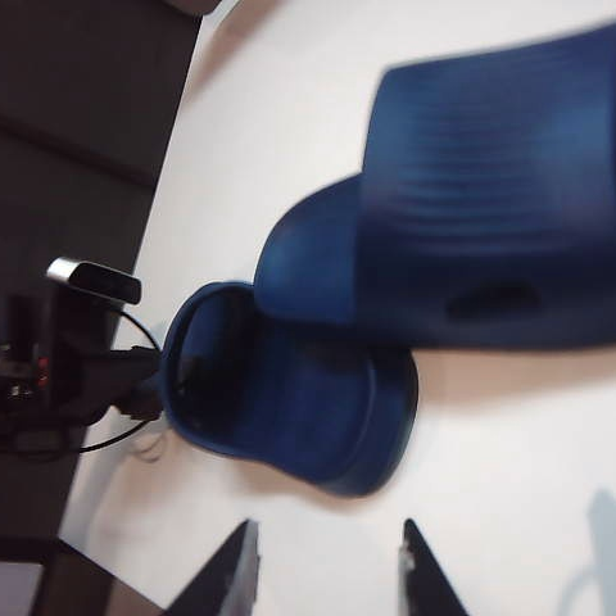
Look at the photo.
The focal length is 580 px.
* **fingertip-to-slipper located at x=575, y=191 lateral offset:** Right by 6.7 centimetres
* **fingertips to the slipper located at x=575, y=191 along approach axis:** 11.7 centimetres
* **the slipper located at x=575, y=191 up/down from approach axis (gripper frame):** Up by 1.5 centimetres
